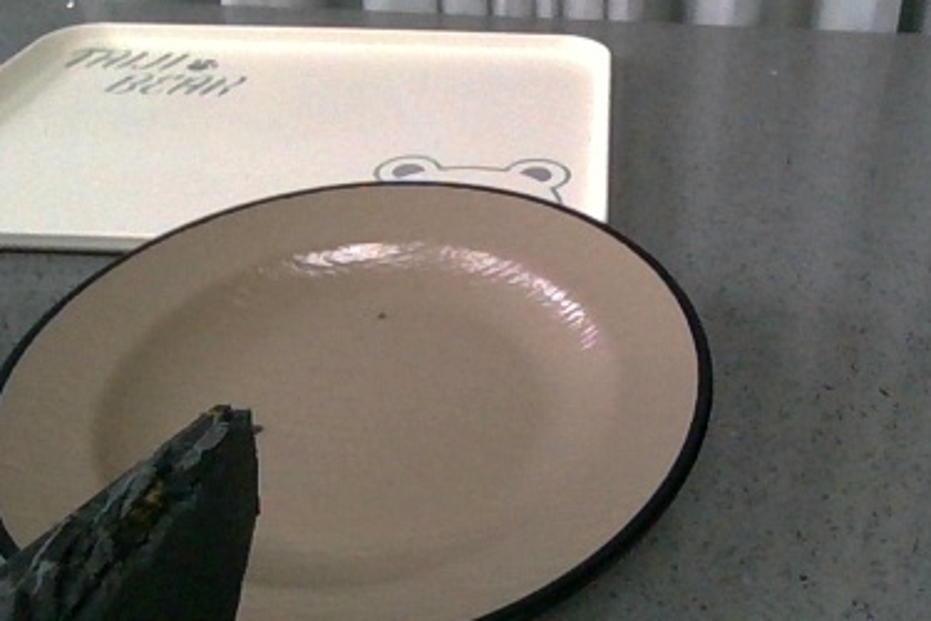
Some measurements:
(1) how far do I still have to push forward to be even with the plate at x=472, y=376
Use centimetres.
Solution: 19.0 cm.
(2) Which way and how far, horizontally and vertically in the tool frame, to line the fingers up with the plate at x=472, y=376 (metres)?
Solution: Left 0.038 m, down 0.148 m.
